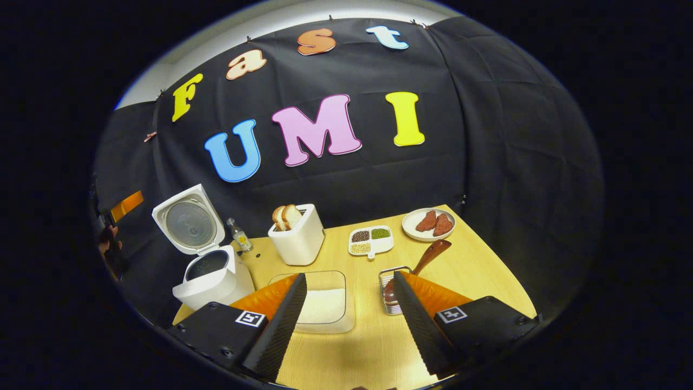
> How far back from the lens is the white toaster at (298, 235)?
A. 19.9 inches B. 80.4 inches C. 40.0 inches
A. 19.9 inches
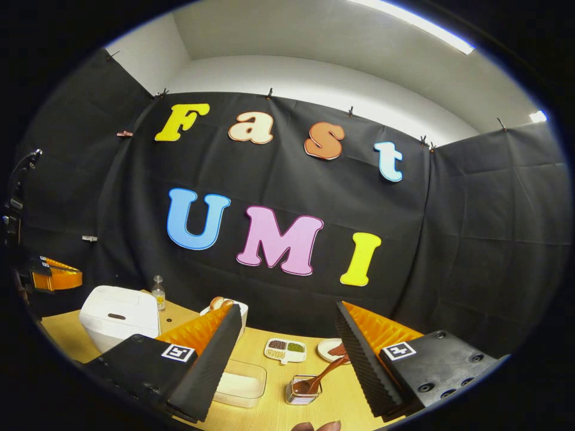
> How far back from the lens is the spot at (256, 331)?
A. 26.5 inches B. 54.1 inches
A. 26.5 inches
